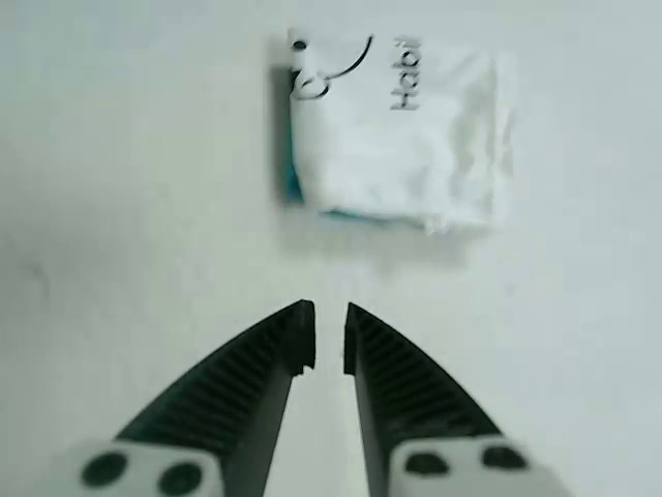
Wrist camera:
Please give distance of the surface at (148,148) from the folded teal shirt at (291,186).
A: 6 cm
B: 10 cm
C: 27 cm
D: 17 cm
B
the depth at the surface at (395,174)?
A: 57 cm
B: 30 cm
B
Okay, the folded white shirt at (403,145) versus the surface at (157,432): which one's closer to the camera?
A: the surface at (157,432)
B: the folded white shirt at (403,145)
A
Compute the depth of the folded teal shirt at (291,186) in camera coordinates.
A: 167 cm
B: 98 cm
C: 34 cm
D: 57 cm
C
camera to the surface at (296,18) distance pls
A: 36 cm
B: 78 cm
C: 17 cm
A
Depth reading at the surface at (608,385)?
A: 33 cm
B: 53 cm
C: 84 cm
A
